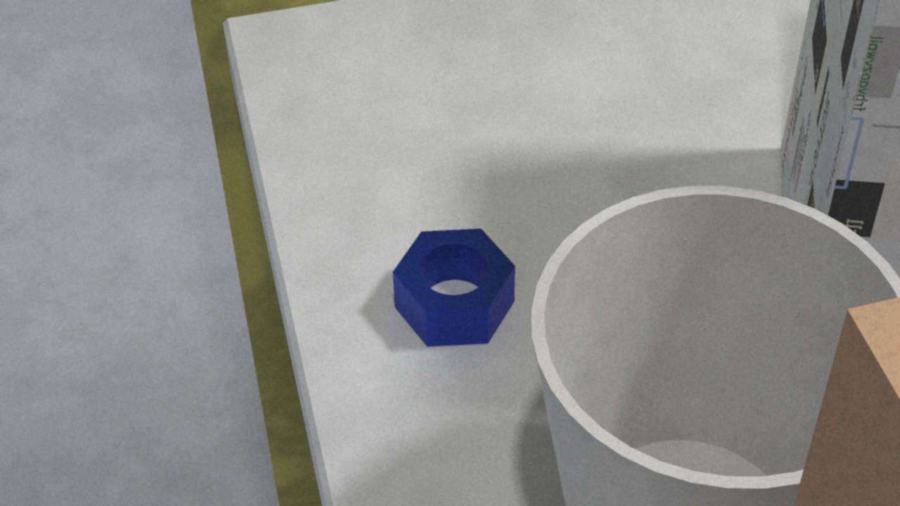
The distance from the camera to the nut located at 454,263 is 48.2 centimetres.
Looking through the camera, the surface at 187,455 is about 143.6 centimetres away.
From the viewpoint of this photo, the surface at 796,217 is 38.3 centimetres away.
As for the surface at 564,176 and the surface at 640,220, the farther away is the surface at 564,176.
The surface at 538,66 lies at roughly 55.5 centimetres from the camera.
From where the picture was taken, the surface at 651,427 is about 43.7 centimetres away.
